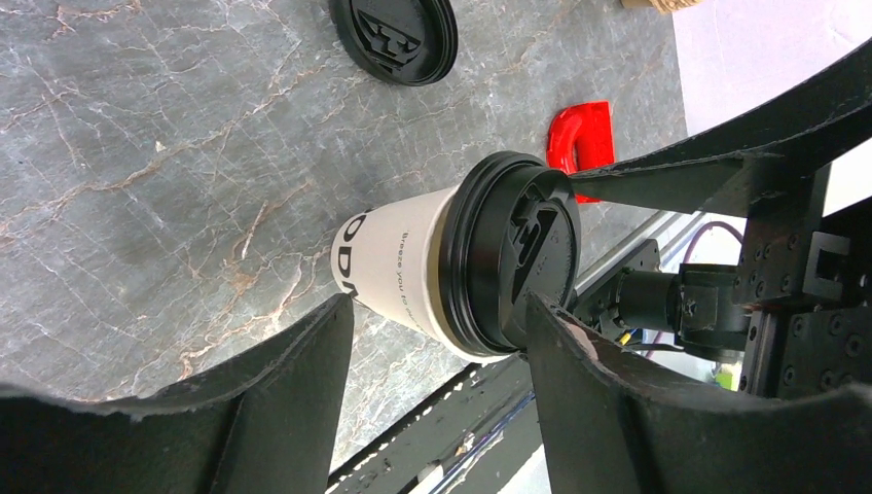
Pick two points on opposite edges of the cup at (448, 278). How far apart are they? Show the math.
True size ≈ 11.0 cm
Opposite edges: (375, 311), (578, 221)
Size in pixels = √((578 − 375)² + (311 − 221)²) = 222 px
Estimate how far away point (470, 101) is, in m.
0.35
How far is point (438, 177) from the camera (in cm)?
32.9
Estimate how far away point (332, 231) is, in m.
0.27
